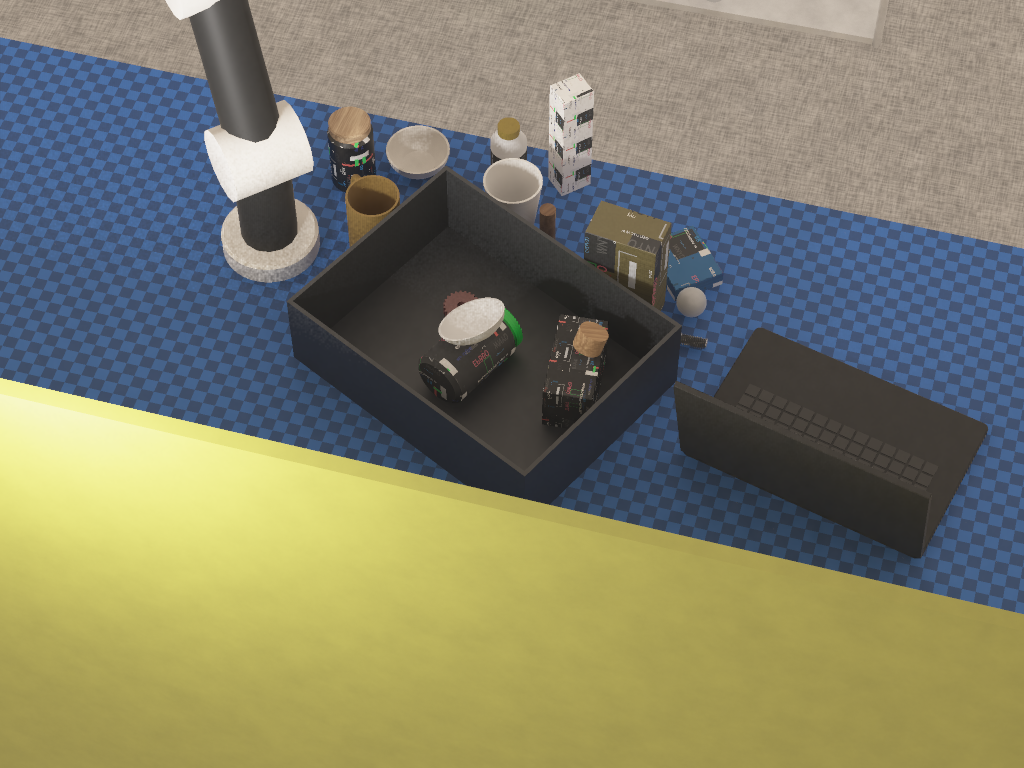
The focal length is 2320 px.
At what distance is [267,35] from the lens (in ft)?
14.987

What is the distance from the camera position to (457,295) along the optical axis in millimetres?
3069

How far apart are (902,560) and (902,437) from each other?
17.5cm

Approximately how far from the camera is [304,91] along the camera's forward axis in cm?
448.2

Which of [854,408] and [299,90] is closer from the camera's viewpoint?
[854,408]

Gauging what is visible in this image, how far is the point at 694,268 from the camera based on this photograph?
3084 millimetres

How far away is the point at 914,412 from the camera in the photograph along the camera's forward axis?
2.966 meters

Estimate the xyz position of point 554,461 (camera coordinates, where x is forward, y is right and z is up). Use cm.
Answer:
(283.0, 5.2, -9.5)

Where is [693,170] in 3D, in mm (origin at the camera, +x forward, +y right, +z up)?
(4366, 341, 402)

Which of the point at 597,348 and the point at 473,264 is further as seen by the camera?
the point at 473,264

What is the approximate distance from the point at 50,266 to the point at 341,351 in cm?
46.9

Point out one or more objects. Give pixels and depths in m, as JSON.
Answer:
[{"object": "box", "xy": [570, 134], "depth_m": 3.092}, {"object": "jar", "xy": [468, 362], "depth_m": 2.940}]

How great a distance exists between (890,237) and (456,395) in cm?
65.4

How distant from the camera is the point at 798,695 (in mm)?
2637

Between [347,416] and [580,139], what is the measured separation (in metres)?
0.496

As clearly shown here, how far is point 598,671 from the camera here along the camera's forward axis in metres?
2.720

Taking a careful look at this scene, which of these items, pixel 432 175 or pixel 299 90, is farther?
pixel 299 90

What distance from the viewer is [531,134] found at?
14.495 feet
